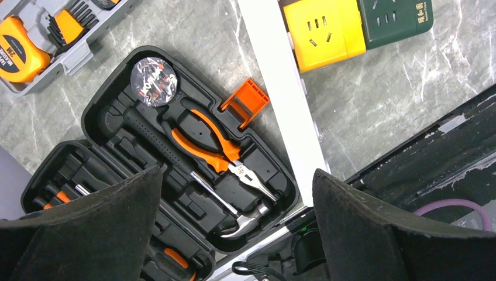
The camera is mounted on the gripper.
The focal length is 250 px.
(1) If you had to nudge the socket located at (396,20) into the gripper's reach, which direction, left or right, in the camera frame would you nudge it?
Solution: left
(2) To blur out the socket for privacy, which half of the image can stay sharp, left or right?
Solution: left
